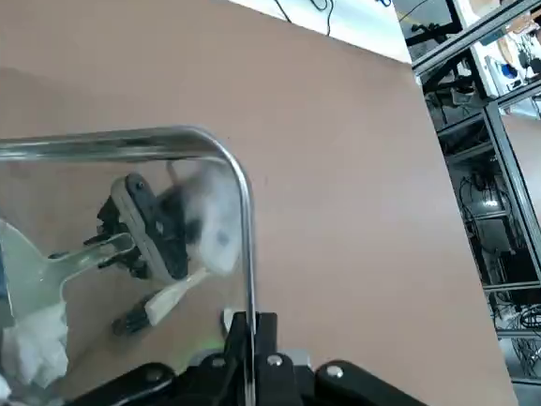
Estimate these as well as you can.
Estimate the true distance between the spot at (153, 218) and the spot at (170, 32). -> I get 21.2 in.
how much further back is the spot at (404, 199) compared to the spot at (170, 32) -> It's 11.1 in deeper.
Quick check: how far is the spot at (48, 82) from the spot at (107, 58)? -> Around 3.7 in.
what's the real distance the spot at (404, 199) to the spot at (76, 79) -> I'd say 28.9 in.
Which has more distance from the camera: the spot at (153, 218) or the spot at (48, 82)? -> The spot at (48, 82) is farther.
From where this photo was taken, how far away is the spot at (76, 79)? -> I'd say 19.4 in.
